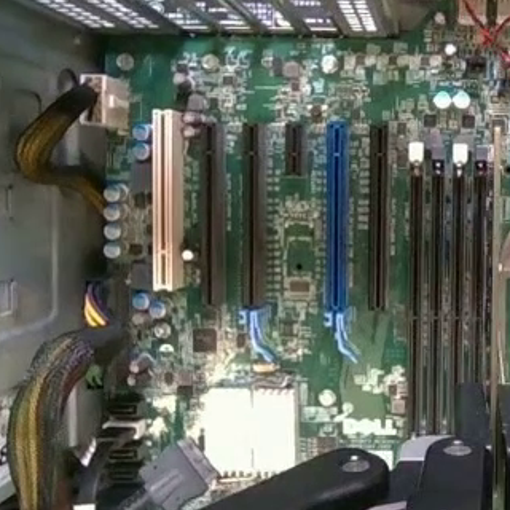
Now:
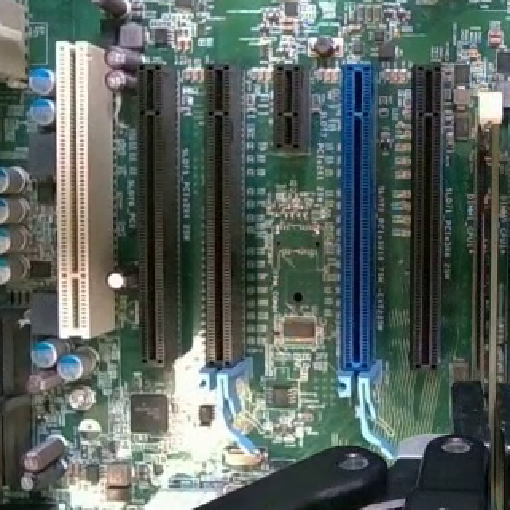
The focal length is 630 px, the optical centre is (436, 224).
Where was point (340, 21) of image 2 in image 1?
[326, 94]
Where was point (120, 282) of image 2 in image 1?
[190, 256]
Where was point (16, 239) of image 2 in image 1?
[123, 230]
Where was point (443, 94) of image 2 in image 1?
[390, 140]
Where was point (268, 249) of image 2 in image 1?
[280, 236]
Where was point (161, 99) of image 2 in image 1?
[215, 143]
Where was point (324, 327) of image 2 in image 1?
[315, 285]
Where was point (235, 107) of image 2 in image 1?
[261, 148]
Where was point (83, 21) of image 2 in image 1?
[165, 93]
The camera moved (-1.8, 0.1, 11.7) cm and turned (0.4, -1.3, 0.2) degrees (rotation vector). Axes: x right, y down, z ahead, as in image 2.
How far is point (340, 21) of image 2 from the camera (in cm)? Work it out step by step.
In image 1: (326, 94)
Lens distortion: small
With the camera's turn undone = (326, 94) rotated by (-0.4, 1.3, -0.2) degrees = (340, 99)
Disparity in y = 99 − 21 = 78 px
Pixels from centre = 99 − 224 = -125 px
Depth = (focal length × move down − pixels from centre × move ahead) / disparity = (630 × 0.1 − (-125) × 11.7) / 78 = (63 − (-1462.5)) / 78 = 1525.5 / 78 = 19.6 cm
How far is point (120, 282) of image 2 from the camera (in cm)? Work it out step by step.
In image 1: (190, 256)
Lens distortion: small
With the camera's turn undone = (190, 256) rotated by (-0.4, 1.3, -0.2) degrees = (206, 261)
Disparity in x = 206 − 120 = 86 px
Pixels from centre = 206 − 436 = -230 px
Depth = (focal length × move right − pixels from centre × move ahead) / disparity = (630 × (-1.8) − (-230) × 11.7) / 86 = (-1134 − (-2691)) / 86 = 1557 / 86 = 18.1 cm
